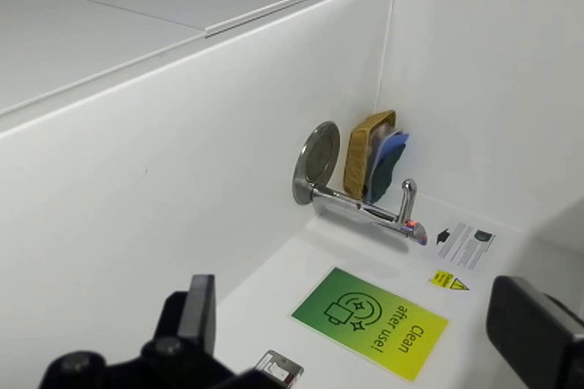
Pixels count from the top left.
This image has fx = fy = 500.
The green-yellow sign — how long is it? Reply in plain English.
Answer: At full length, the green-yellow sign measures close to 286 mm.
What distance is the green-yellow sign from the camera at? Reply in plain English.
Answer: The green-yellow sign sits 1144 mm from the camera.
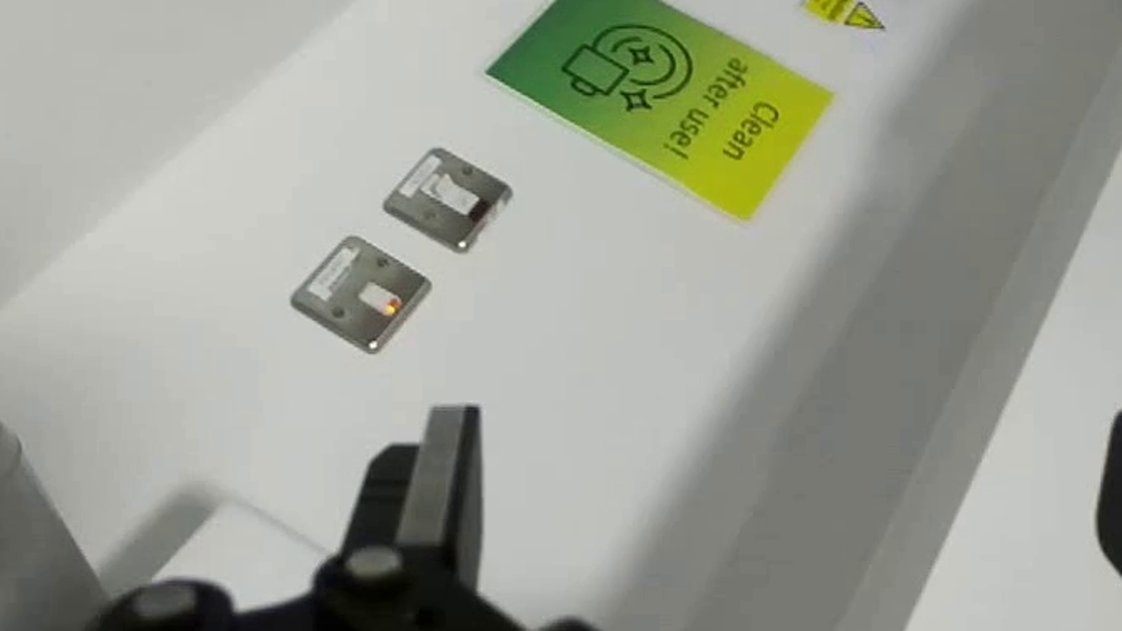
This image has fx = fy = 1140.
What distance is the green-yellow sign from the camera at? Reply in plain English.
Answer: The green-yellow sign sits 1128 mm from the camera.
